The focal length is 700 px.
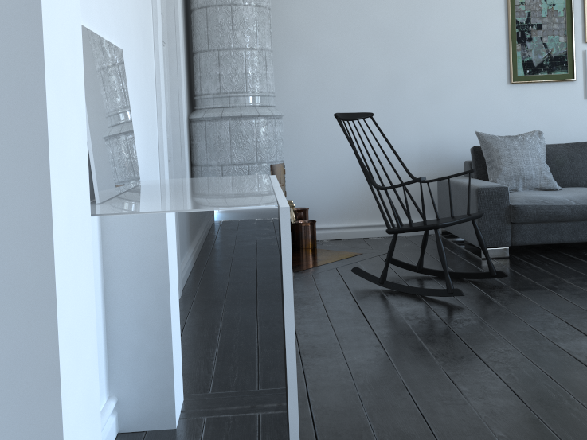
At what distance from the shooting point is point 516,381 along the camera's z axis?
2519 millimetres

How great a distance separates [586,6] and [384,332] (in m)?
3.89

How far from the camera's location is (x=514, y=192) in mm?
5004

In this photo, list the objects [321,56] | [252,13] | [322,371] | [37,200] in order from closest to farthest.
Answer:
[37,200]
[322,371]
[252,13]
[321,56]

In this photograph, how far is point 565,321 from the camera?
3200 mm

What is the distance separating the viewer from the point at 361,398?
8.02ft

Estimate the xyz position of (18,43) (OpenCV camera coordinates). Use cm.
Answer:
(-38, -24, 95)

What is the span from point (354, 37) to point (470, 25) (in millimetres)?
971

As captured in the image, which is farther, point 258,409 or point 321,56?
point 321,56

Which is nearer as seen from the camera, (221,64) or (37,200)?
(37,200)

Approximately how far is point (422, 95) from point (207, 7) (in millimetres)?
1903

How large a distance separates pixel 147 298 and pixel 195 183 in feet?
13.8

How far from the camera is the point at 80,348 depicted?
112 cm

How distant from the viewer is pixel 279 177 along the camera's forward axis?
17.0 feet

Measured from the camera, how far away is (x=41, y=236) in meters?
0.98

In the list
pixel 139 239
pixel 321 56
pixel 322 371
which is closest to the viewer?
pixel 139 239

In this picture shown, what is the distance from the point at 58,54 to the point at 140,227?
2.38ft

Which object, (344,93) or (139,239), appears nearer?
(139,239)

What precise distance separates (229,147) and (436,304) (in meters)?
2.02

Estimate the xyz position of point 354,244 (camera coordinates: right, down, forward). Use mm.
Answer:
(477, 188, 5488)

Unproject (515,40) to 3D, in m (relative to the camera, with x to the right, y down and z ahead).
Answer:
(1.83, -1.48, 5.63)

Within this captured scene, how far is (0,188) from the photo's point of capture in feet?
3.19

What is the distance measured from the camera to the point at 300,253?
17.1 ft
